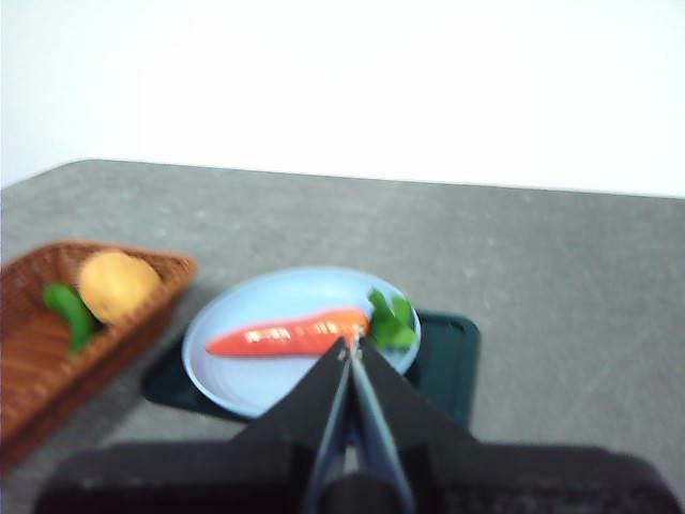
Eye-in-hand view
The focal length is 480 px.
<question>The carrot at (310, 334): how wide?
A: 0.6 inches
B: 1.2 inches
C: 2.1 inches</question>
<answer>B</answer>
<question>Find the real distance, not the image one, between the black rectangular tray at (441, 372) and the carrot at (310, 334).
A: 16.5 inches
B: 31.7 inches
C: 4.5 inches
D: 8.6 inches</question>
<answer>C</answer>
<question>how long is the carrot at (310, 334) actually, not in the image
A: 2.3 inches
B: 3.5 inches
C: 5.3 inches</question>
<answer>C</answer>
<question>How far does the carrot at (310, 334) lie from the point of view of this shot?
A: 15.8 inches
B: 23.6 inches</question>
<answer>A</answer>
